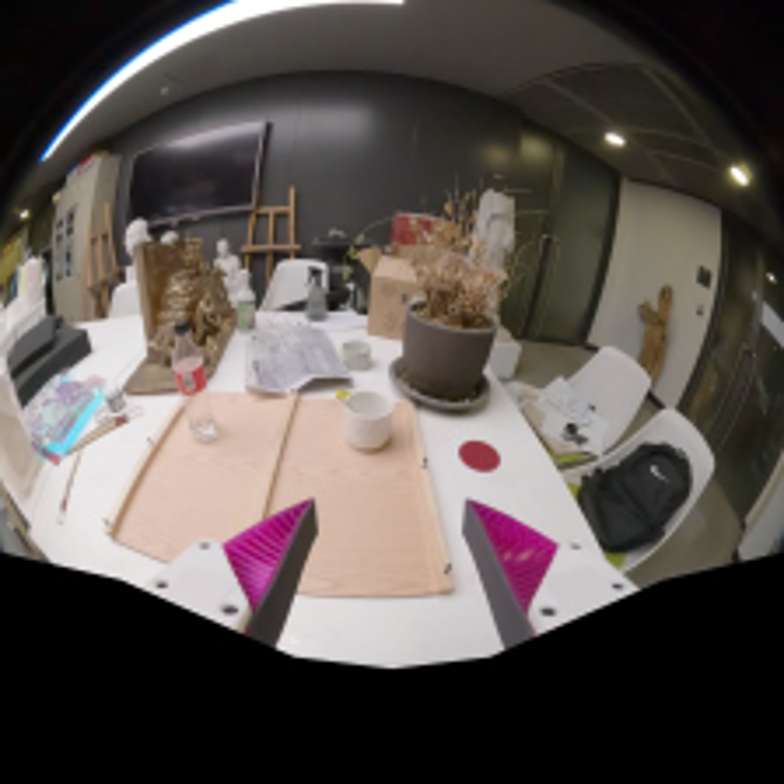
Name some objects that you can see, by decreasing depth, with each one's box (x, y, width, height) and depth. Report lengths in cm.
white chair: [259, 259, 70, 53]; 189.2 cm
white chair: [567, 346, 84, 102]; 115.8 cm
plastic bottle: [304, 266, 22, 56]; 106.5 cm
cardboard box: [368, 256, 52, 84]; 95.1 cm
plastic bottle: [234, 270, 22, 62]; 90.1 cm
newspaper: [245, 318, 105, 78]; 84.9 cm
white cup: [343, 340, 28, 31]; 81.5 cm
gray plant pot: [402, 301, 95, 101]; 66.7 cm
red round coaster: [458, 441, 42, 31]; 59.1 cm
white cup: [343, 392, 53, 60]; 52.1 cm
plastic bottle: [172, 322, 45, 122]; 44.5 cm
wooden board: [112, 392, 340, 206]; 43.4 cm

